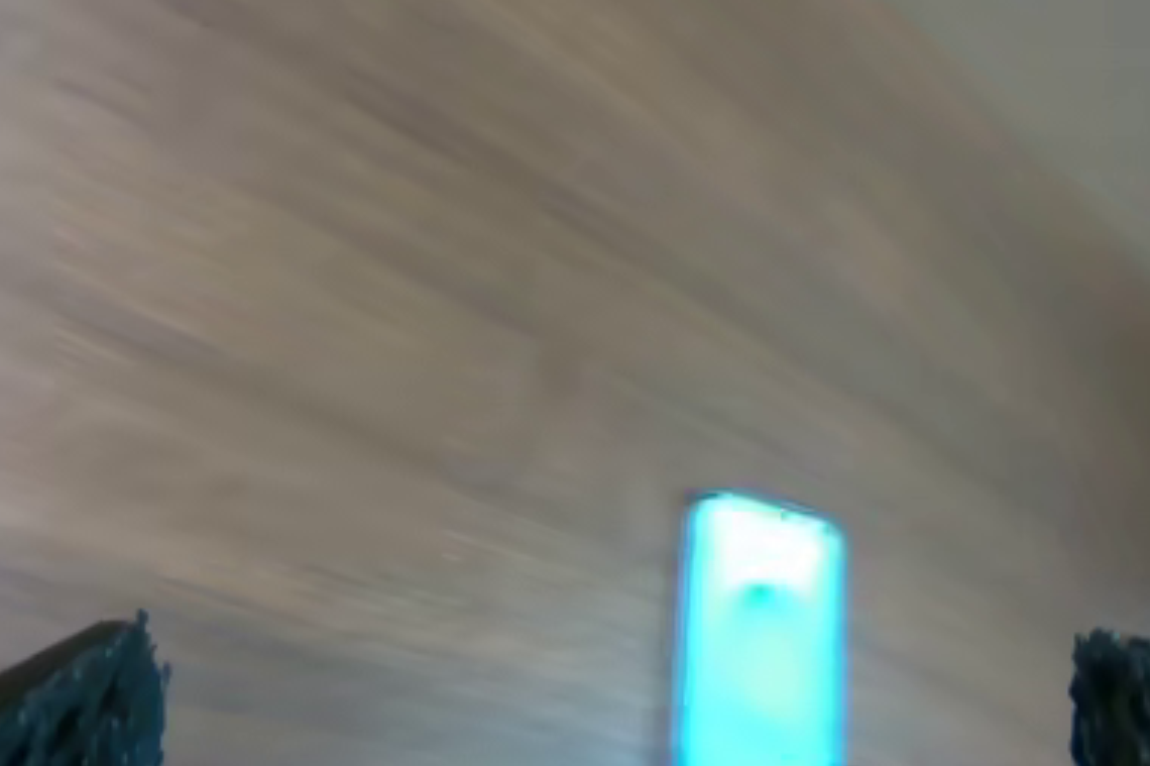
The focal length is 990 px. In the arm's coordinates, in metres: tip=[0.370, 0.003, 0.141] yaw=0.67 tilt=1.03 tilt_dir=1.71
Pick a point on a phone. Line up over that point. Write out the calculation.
Phone: at (761, 634)
Going straight down, the gripper lands at: (152, 695)
Error right in the picture ≈ 0.187 m
Error up in the picture ≈ 0.023 m
Picture right, in the arm's axes = (cos(yaw), sin(yaw)) = (cos(0.67), sin(0.67)) = (0.784, 0.621)
Picture up, in the arm's axes = (-sin(yaw), cos(yaw)) = (-0.621, 0.784)
Move = error right · picture right + error up · picture up = 0.187 · (0.784, 0.621) + 0.023 · (-0.621, 0.784) = (0.132, 0.134) m
Goal = tip + move = (0.370, 0.003) + (0.132, 0.134) = (0.502, 0.137) m
Distance to move = √(0.132² + 0.134²) = 0.188 m
Lined up before the move (within 0.02 m)? 0.188 ≥ 0.02, so no
